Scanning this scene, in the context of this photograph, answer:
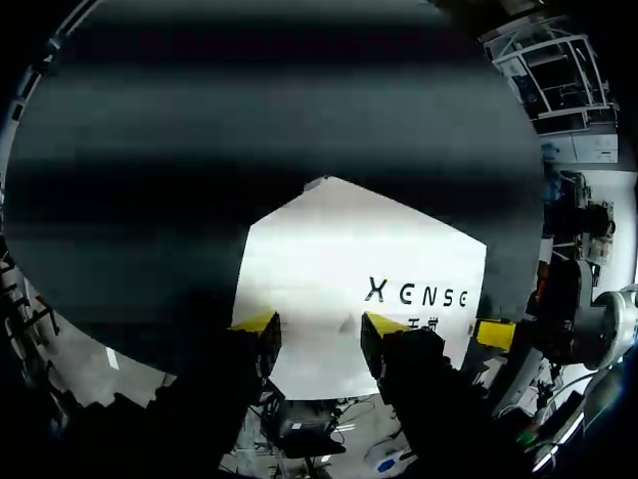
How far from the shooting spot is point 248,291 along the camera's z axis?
117 mm

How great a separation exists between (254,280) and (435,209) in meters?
0.19

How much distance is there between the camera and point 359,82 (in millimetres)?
162

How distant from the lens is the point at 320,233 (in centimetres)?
12.6

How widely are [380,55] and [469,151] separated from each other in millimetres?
165

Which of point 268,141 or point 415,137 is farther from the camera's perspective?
point 415,137

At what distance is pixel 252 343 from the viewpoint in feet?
0.25

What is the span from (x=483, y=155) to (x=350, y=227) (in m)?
0.26

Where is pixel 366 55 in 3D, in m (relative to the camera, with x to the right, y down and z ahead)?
(0.049, -0.191, 0.161)

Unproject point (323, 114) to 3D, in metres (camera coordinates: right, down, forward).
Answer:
(0.004, -0.103, 0.157)

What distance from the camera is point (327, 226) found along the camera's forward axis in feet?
0.41

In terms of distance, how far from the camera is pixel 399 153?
181mm

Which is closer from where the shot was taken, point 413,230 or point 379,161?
point 413,230

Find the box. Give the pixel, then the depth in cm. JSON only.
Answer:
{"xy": [352, 261], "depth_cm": 13.3}

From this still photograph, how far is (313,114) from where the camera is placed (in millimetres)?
154

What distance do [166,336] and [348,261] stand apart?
0.16m

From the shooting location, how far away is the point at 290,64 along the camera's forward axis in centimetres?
14.2

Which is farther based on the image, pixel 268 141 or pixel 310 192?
pixel 268 141
